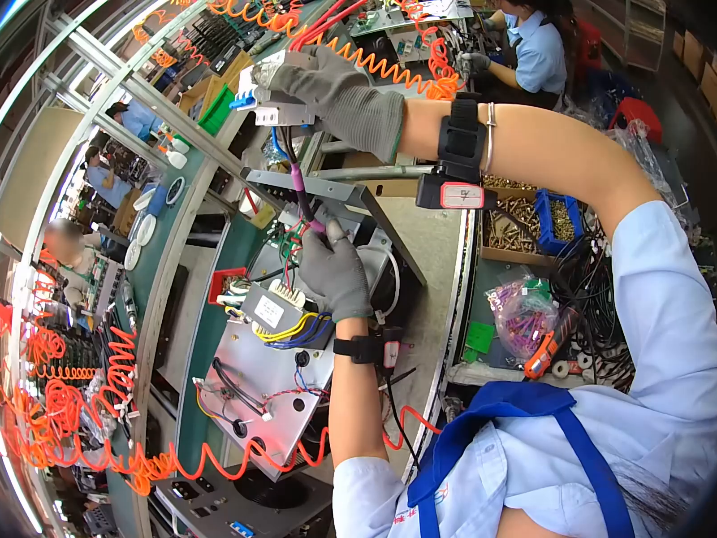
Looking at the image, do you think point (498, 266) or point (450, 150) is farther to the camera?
point (498, 266)

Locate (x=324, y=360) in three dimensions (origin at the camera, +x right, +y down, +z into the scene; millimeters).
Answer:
(-55, 151, 435)

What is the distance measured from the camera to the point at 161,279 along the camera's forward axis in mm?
587

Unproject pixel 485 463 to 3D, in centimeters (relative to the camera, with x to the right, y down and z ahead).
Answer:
(12.0, 18.3, 18.9)

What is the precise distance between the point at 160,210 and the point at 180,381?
0.752 meters

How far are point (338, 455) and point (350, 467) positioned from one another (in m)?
0.035

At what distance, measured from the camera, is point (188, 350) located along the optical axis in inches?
39.12

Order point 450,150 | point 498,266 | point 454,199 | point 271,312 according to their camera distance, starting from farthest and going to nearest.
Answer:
1. point 498,266
2. point 271,312
3. point 454,199
4. point 450,150

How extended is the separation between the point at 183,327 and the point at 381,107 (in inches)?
48.77

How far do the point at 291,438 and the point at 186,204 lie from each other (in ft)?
2.069

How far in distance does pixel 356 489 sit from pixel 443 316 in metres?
0.500

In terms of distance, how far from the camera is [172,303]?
108.6cm

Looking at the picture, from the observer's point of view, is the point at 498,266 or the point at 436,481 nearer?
the point at 436,481

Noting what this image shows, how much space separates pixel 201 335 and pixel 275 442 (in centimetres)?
75.8

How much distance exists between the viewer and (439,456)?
23.3 centimetres

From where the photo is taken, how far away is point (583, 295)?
471 mm

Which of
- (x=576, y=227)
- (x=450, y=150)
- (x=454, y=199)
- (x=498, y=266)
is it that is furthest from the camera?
(x=498, y=266)

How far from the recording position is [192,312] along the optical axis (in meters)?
1.034

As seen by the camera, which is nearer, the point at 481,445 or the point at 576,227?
the point at 481,445

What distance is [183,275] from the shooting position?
1104mm

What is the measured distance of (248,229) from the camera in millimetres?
1023

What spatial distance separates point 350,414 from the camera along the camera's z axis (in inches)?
12.23

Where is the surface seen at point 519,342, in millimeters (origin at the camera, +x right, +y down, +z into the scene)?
(376, 173, 546)
